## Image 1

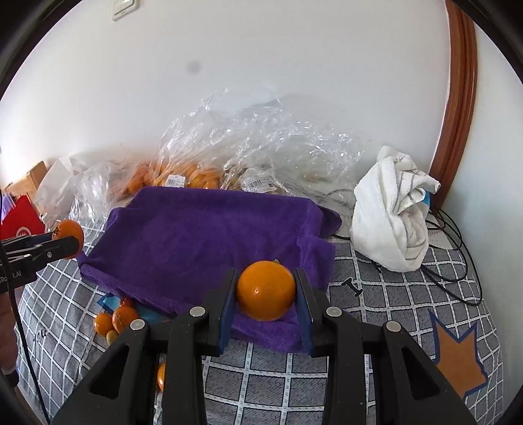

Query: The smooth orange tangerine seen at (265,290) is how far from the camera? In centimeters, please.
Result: Around 9.6 centimetres
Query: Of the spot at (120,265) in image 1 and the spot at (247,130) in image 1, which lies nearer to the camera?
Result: The spot at (120,265) in image 1
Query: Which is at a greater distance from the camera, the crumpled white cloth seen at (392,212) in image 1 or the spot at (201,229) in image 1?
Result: The spot at (201,229) in image 1
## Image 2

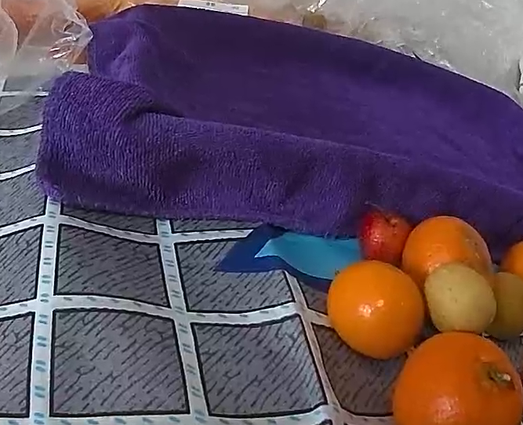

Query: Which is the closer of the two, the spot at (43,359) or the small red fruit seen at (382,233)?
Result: The spot at (43,359)
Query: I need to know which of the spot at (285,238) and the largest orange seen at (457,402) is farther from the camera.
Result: The spot at (285,238)
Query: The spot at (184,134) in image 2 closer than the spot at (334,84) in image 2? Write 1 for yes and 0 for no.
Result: 1
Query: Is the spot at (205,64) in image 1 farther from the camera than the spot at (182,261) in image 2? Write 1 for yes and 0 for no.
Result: 1
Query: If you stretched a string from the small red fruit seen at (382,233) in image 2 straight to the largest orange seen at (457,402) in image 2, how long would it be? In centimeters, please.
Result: Around 8.5 centimetres
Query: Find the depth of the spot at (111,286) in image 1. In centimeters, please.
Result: Around 20.2 centimetres
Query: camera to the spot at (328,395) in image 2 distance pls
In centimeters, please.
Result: Around 13.6 centimetres
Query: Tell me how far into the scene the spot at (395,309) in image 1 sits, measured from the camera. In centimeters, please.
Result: Around 20.3 centimetres
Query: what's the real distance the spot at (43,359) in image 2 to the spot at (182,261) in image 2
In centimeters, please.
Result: Around 6.5 centimetres
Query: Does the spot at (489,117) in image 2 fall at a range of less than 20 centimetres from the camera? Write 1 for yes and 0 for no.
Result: 0
